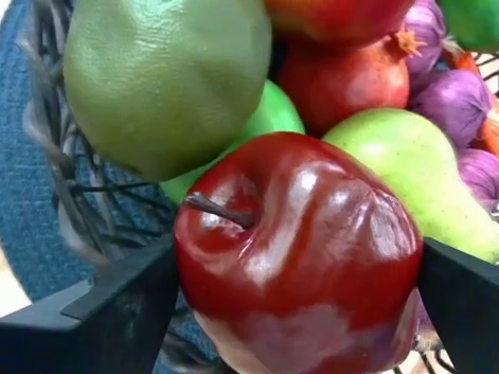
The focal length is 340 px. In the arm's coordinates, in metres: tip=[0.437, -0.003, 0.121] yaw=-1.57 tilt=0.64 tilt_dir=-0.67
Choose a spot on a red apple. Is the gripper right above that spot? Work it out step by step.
Red apple: at (298, 254)
Spot straight below the gripper: (305, 253)
Gap right in the image ≈ -0.015 m
Gap up in the image ≈ 0.001 m
Image right, in the arm's axes = (cos(yaw), sin(yaw)) = (cos(-1.57), sin(-1.57)) = (0.001, -1.000)
Image up, in the arm's axes = (-sin(yaw), cos(yaw)) = (1.000, 0.001)
Move = gap right × image right + gap up × image up = -0.015 × (0.001, -1.000) + 0.001 × (1.000, 0.001) = (0.001, 0.015) m
New position = tip + move = (0.437, -0.003) + (0.001, 0.015) = (0.438, 0.012) m
Length of the move = √(0.001² + 0.015²) = 0.015 m
Lined up (within 0.02 m)? 0.015 < 0.02, so yes
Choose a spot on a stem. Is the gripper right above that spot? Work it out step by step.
Stem: at (216, 209)
Spot straight below the gripper: (305, 253)
Gap right in the image ≈ -0.031 m
Gap up in the image ≈ 0.013 m
Image right, in the arm's axes = (cos(yaw), sin(yaw)) = (cos(-1.57), sin(-1.57)) = (0.001, -1.000)
Image up, in the arm's axes = (-sin(yaw), cos(yaw)) = (1.000, 0.001)
Move = gap right × image right + gap up × image up = -0.031 × (0.001, -1.000) + 0.013 × (1.000, 0.001) = (0.013, 0.031) m
New position = tip + move = (0.437, -0.003) + (0.013, 0.031) = (0.450, 0.028) m
Length of the move = √(0.013² + 0.031²) = 0.034 m
Lined up (within 0.02 m)? 0.034 ≥ 0.02, so no
